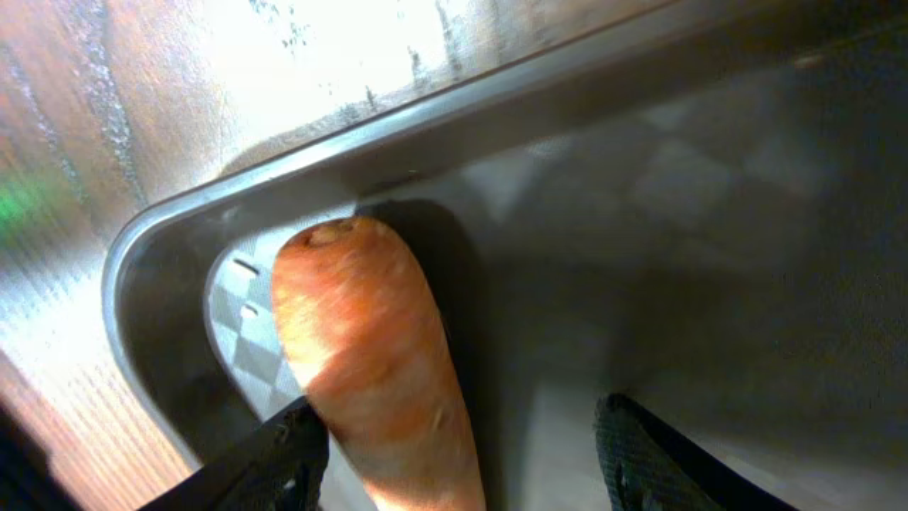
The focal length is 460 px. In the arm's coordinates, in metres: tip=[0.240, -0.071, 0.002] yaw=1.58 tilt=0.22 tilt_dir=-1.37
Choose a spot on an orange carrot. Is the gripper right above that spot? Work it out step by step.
Orange carrot: at (358, 318)
Going straight down, the gripper lands at: (453, 419)
Offset right in the picture ≈ -0.015 m
Offset up in the picture ≈ 0.030 m
Picture right, in the arm's axes = (cos(yaw), sin(yaw)) = (cos(1.58), sin(1.58)) = (-0.009, 1.000)
Picture up, in the arm's axes = (-sin(yaw), cos(yaw)) = (-1.000, -0.009)
Move = offset right × picture right + offset up × picture up = -0.015 × (-0.009, 1.000) + 0.030 × (-1.000, -0.009) = (-0.030, -0.015) m
New position = tip + move = (0.240, -0.071) + (-0.030, -0.015) = (0.210, -0.086) m
Length of the move = √((-0.030)² + (-0.015)²) = 0.034 m
Lined up (within 0.02 m)? 0.034 ≥ 0.02, so no
